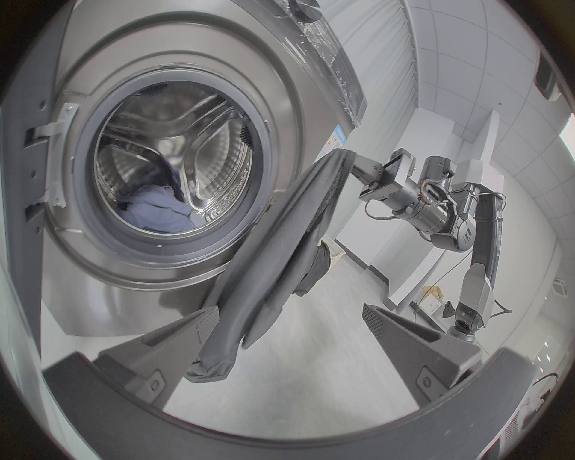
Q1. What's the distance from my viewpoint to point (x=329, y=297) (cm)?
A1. ~105.0 cm.

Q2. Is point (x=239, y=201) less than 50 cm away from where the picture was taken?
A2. Yes.

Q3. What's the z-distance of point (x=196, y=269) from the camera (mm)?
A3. ~305 mm.

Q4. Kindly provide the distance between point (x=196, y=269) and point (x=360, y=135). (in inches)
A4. ~64.2 in.

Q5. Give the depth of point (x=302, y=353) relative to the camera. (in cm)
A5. ~54.8 cm.

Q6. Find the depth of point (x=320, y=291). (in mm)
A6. ~1065 mm.

